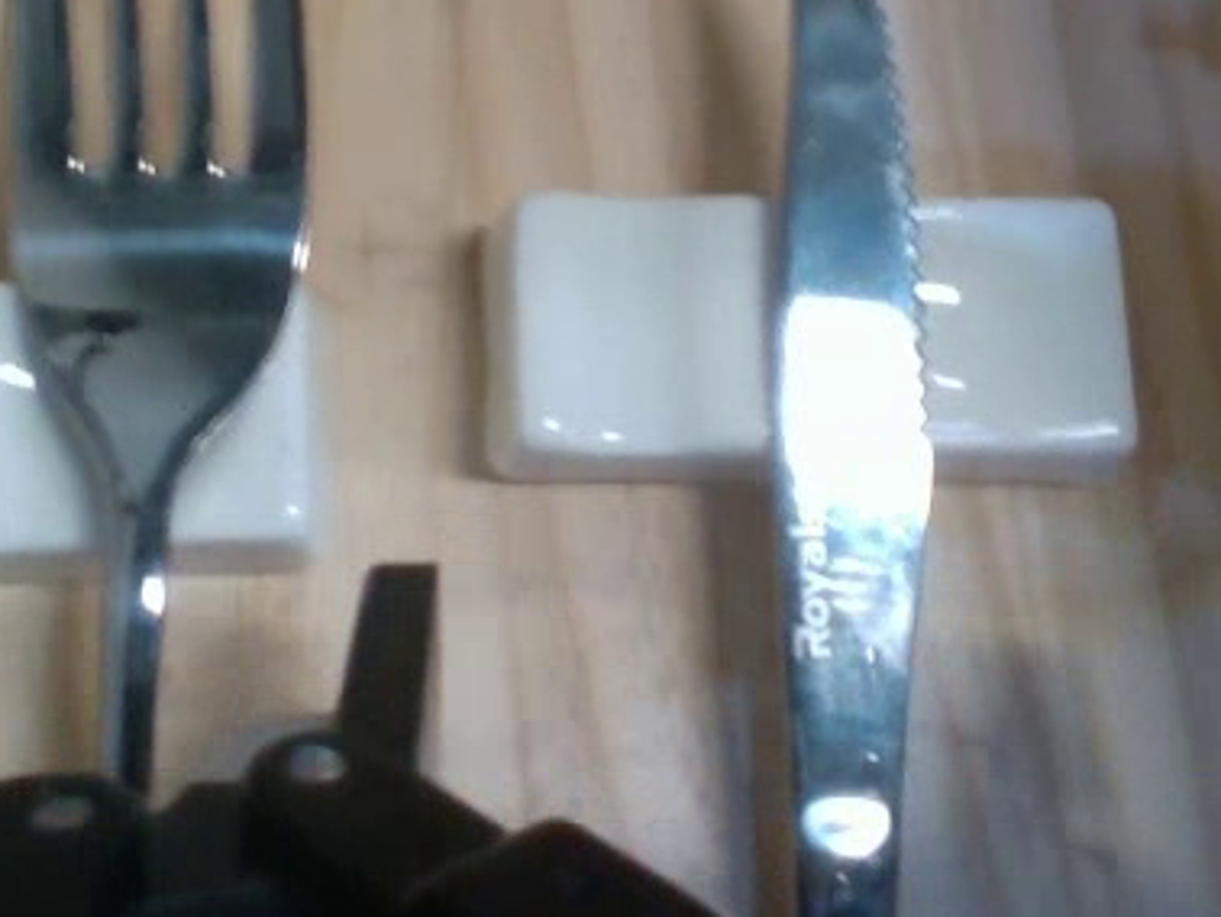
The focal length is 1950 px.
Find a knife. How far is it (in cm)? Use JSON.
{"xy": [857, 340], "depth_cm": 21.9}
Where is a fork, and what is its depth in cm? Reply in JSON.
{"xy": [150, 179], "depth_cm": 21.0}
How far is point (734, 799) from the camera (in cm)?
22.1
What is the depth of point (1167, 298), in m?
0.241
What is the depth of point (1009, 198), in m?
0.229
